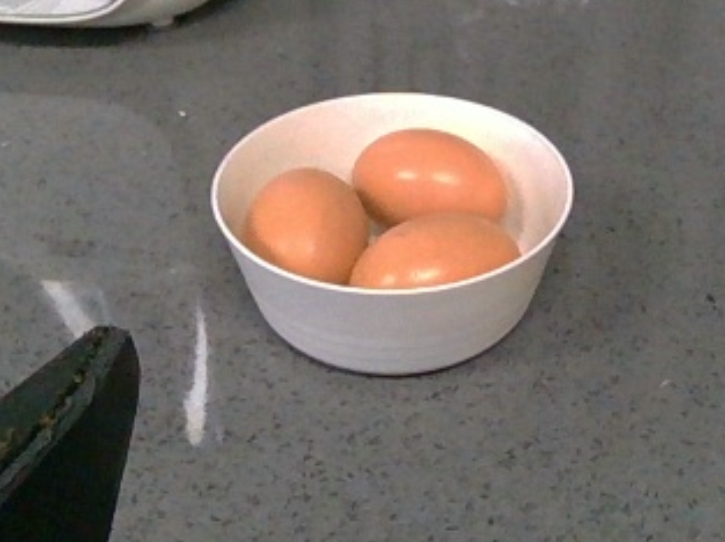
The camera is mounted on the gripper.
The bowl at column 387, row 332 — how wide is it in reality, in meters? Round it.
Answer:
Approx. 0.11 meters.
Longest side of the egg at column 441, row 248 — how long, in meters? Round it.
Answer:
Approx. 0.05 meters.
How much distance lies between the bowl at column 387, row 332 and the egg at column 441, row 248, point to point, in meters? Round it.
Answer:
Approx. 0.03 meters.
